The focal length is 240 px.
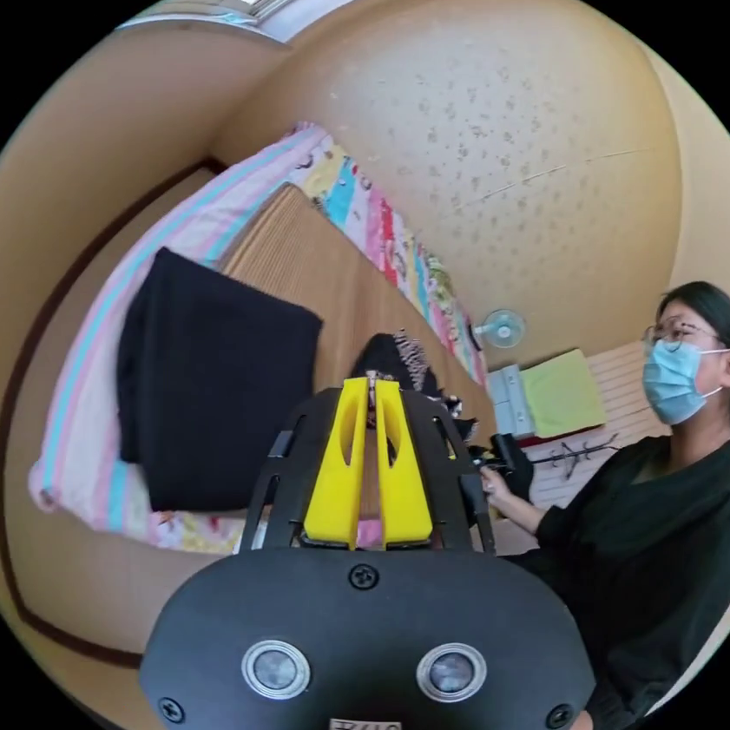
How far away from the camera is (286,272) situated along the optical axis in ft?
1.908

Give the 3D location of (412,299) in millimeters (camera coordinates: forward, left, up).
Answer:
(1198, -238, 330)

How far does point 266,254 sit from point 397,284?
67.9 centimetres

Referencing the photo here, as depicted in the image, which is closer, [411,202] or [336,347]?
[336,347]

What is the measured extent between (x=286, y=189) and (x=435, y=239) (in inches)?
48.47

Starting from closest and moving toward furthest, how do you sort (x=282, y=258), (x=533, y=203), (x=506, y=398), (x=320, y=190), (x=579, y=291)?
(x=282, y=258)
(x=320, y=190)
(x=533, y=203)
(x=579, y=291)
(x=506, y=398)

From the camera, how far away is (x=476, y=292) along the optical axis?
197.4 cm

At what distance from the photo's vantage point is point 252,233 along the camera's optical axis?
0.528m

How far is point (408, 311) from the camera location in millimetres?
1103

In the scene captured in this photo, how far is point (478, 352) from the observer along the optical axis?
204.2 centimetres

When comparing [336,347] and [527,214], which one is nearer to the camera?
[336,347]

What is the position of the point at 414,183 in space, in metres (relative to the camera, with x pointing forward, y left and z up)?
(1.277, -0.290, 1.131)

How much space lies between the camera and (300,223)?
0.685 m

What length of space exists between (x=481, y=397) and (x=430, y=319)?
2.578 ft

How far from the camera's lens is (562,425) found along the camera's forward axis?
221.4 cm

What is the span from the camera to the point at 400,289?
3.649ft

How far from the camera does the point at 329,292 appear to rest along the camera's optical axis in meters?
0.690

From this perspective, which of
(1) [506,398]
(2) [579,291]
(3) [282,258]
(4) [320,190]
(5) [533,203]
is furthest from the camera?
(1) [506,398]

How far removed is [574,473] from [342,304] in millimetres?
3181

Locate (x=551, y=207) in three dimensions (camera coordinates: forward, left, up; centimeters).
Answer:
(119.3, -125.3, 112.1)

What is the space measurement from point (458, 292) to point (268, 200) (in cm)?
177.7

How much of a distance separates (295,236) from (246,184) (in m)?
0.224

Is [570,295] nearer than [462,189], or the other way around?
[462,189]
